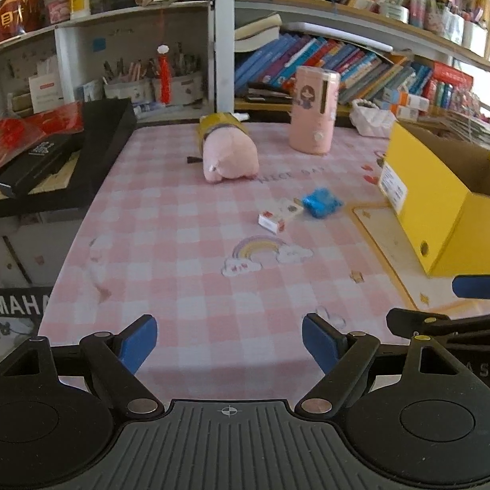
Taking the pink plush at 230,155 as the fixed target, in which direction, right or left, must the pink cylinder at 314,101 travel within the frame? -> left
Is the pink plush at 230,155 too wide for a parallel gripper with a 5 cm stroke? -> yes
